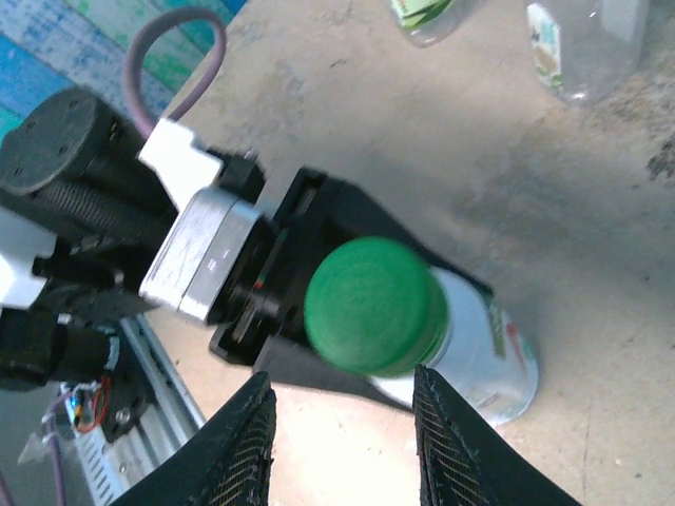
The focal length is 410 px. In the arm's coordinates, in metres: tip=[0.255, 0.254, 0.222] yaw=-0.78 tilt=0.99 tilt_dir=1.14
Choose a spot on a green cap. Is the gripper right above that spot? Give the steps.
Green cap: at (375, 306)
Where the gripper would land: (497, 418)
Error right in the picture ≈ 0.003 m
Error up in the picture ≈ 0.023 m
Picture right, in the arm's axes = (cos(yaw), sin(yaw)) = (cos(-0.78), sin(-0.78)) = (0.711, -0.703)
Picture up, in the arm's axes = (-sin(yaw), cos(yaw)) = (0.703, 0.711)
Move = error right × picture right + error up × picture up = 0.003 × (0.711, -0.703) + 0.023 × (0.703, 0.711) = (0.018, 0.014) m
New position = tip + move = (0.255, 0.254) + (0.018, 0.014) = (0.273, 0.268) m
Length of the move = √(0.018² + 0.014²) = 0.023 m
Lined up (within 0.02 m)? 0.023 ≥ 0.02, so no
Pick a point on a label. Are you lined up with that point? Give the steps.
Label: at (544, 31)
Where the gripper would land: (497, 418)
Error right in the picture ≈ 0.076 m
Error up in the picture ≈ 0.232 m
Picture right, in the arm's axes = (cos(yaw), sin(yaw)) = (cos(-0.78), sin(-0.78)) = (0.711, -0.703)
Picture up, in the arm's axes = (-sin(yaw), cos(yaw)) = (0.703, 0.711)
Move = error right × picture right + error up × picture up = 0.076 × (0.711, -0.703) + 0.232 × (0.703, 0.711) = (0.217, 0.112) m
New position = tip + move = (0.255, 0.254) + (0.217, 0.112) = (0.472, 0.366) m
Length of the move = √(0.217² + 0.112²) = 0.244 m
Lined up (within 0.02 m)? 0.244 ≥ 0.02, so no
